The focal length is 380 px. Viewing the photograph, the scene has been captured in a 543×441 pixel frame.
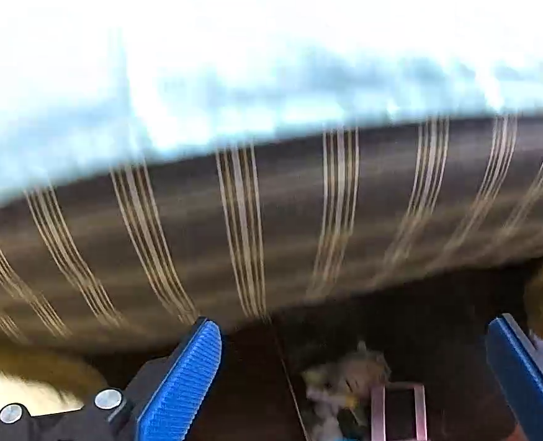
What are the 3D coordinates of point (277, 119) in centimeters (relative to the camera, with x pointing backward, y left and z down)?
(-13.2, -0.1, -3.6)

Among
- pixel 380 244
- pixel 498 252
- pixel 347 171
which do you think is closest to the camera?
pixel 347 171

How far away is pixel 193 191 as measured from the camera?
140 mm

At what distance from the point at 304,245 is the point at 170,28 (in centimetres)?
10.8

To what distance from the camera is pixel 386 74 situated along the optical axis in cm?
13.2

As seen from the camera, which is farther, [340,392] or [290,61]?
[340,392]

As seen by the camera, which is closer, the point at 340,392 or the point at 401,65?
the point at 401,65

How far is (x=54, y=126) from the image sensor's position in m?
0.119

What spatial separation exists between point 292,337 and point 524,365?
0.457 metres

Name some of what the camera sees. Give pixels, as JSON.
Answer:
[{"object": "dark trash bin", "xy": [471, 381]}, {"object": "pink box", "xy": [399, 416]}]

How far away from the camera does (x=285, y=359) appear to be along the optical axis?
0.496m

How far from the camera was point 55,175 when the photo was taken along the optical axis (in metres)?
0.125

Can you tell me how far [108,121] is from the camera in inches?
4.77

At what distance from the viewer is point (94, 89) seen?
0.119 metres

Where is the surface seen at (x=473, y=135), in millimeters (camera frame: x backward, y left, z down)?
(-148, -87, -38)

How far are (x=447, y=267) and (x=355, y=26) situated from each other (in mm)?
185

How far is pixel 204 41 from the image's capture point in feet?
0.406
